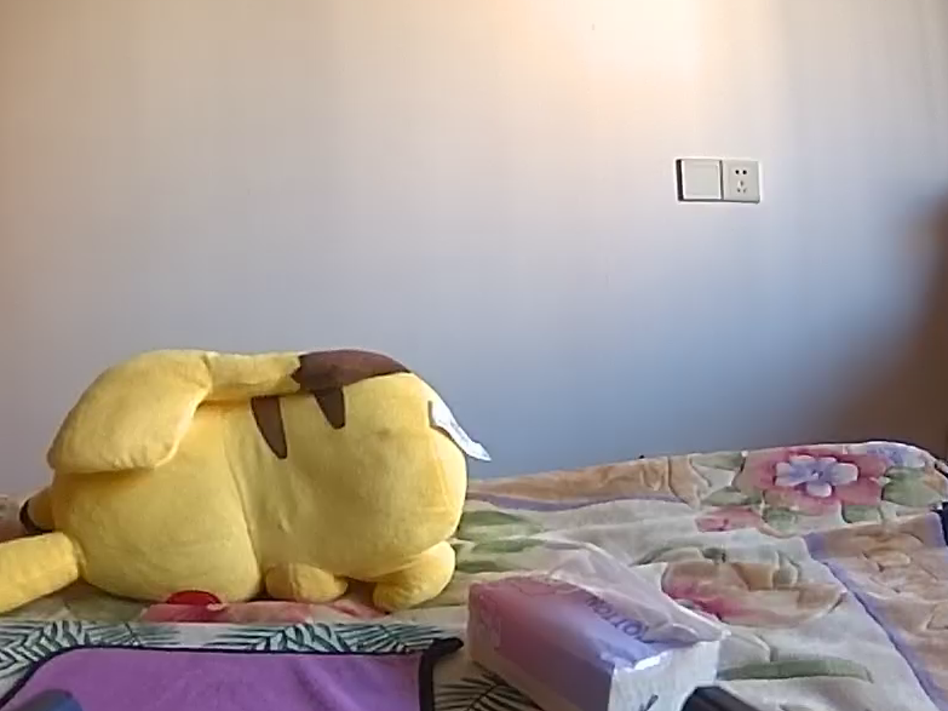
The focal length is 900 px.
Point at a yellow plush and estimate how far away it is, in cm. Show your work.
Position in the image: (292, 475)
Opposite edges: (199, 352), (203, 590)
Size in the image = √((203 − 199)² + (590 − 352)²) = 238 px
Real size ≈ 21.3 cm
Depth = focal length × real size / size in the image = 900 × 21.3 / 238 = 80.5 cm
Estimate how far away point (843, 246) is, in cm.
159.9
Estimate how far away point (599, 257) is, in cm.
167.0
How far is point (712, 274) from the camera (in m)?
1.651
